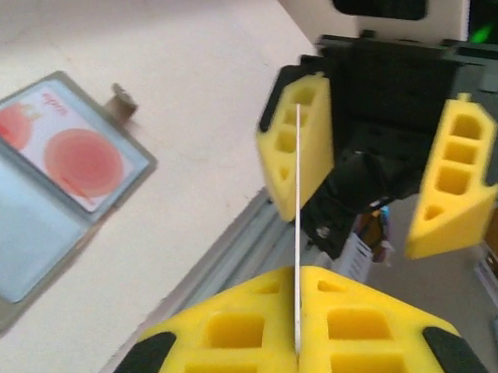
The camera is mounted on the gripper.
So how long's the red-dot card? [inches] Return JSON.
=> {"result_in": 3.4}
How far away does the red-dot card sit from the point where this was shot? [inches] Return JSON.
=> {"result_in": 10.4}
